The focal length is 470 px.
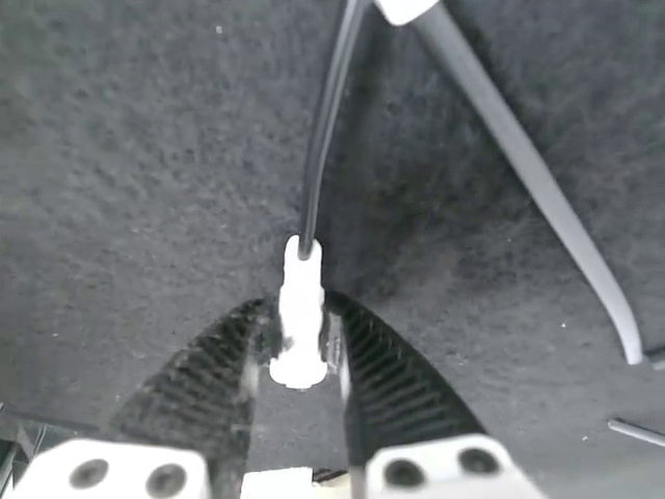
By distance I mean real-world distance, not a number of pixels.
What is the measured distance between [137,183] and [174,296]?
3.9cm

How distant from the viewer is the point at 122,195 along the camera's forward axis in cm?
9.8

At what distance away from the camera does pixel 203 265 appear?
0.375 feet

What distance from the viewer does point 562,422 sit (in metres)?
0.177

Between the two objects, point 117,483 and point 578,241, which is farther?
point 578,241

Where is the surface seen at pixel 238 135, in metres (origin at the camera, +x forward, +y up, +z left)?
(0.085, 0.019, 0.016)

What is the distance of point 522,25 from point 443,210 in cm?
3.8

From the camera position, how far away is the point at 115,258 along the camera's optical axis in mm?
113

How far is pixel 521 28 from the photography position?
69 mm

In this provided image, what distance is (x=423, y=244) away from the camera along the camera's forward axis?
0.105 meters

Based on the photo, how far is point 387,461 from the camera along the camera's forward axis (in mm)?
76

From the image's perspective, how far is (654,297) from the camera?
11.7cm

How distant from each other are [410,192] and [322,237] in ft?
0.074

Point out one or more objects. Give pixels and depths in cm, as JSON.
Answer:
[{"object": "small white two-prong plug", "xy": [300, 317], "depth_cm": 11.4}]

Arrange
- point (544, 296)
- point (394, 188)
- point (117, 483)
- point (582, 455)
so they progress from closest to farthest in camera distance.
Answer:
point (117, 483) < point (394, 188) < point (544, 296) < point (582, 455)

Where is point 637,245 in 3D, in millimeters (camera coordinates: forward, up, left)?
(103, -1, -67)

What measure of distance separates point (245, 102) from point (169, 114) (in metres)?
0.014

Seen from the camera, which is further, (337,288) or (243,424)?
(337,288)
